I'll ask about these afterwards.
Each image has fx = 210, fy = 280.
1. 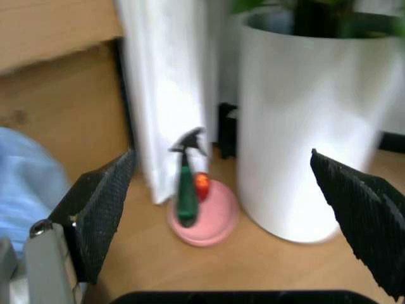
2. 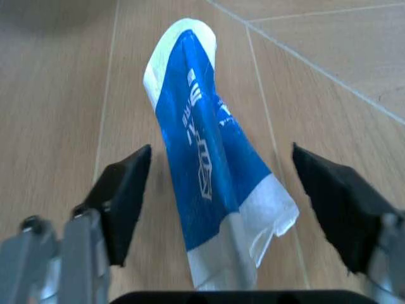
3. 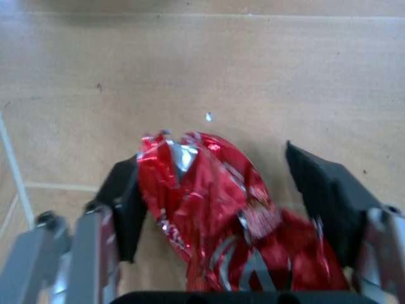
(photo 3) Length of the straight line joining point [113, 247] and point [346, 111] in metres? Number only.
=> 0.18
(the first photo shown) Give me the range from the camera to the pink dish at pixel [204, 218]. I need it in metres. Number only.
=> 0.67
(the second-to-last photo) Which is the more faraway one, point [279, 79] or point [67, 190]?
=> point [279, 79]
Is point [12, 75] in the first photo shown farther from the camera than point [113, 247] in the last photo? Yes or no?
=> Yes
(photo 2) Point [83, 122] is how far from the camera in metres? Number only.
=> 0.19
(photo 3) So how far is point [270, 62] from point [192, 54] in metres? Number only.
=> 0.07
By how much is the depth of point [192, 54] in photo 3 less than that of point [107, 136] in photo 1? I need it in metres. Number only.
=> 0.50
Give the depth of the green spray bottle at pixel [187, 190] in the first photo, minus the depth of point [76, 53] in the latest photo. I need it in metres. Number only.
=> 0.41
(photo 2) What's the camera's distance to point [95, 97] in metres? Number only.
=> 0.20
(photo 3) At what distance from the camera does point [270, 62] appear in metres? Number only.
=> 0.18
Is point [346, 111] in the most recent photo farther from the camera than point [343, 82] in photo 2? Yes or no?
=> No
